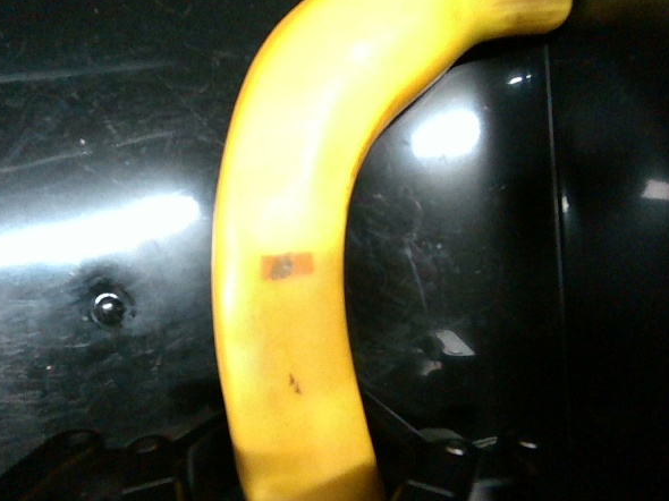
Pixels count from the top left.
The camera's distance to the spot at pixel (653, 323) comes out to 0.116 m.
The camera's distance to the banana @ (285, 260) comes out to 0.109 m.
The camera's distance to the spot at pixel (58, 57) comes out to 0.143 m.
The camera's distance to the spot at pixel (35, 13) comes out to 0.142 m.
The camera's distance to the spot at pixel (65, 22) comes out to 0.142 m.
